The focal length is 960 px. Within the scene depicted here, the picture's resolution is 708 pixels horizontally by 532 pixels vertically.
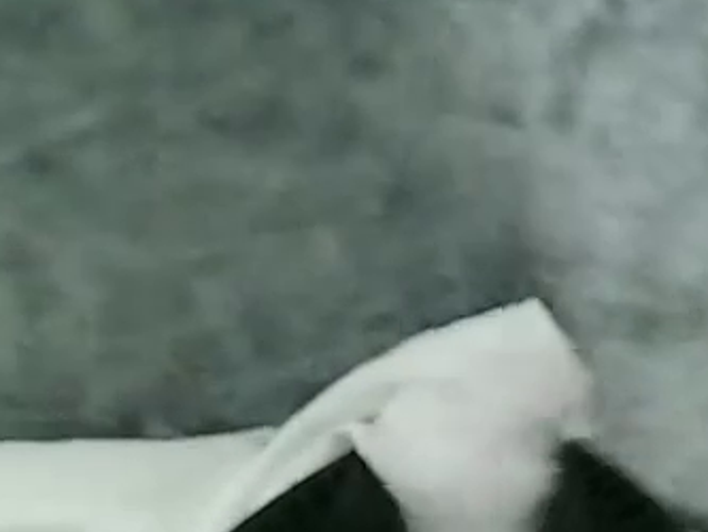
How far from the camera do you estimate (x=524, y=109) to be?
0.10m

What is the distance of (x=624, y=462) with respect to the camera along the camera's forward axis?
12.0 cm

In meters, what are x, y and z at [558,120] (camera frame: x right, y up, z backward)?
(0.021, 0.015, -0.098)

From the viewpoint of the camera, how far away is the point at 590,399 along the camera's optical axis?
11.3 cm

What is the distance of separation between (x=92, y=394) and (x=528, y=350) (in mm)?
51

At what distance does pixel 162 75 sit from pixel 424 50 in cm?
2.5

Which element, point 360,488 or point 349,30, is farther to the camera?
point 360,488

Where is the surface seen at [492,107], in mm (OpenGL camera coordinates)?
(14, 16, -98)

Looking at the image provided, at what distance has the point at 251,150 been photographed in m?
0.10

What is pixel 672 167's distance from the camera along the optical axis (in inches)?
3.97

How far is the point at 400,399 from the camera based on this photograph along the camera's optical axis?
0.356 ft

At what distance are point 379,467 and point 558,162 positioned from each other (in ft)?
0.14

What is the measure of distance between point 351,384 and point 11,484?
3.9cm

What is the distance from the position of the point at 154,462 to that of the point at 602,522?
52mm

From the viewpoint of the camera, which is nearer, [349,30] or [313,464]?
[349,30]

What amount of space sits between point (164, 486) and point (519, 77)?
0.06 m

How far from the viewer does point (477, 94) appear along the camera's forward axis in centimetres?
9.7

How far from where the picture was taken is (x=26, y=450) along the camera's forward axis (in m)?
0.11

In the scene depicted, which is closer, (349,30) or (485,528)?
(349,30)

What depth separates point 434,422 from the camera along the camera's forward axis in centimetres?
10.9

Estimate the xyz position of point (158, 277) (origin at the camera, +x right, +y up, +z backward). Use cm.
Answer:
(-2.1, -0.1, -10.7)
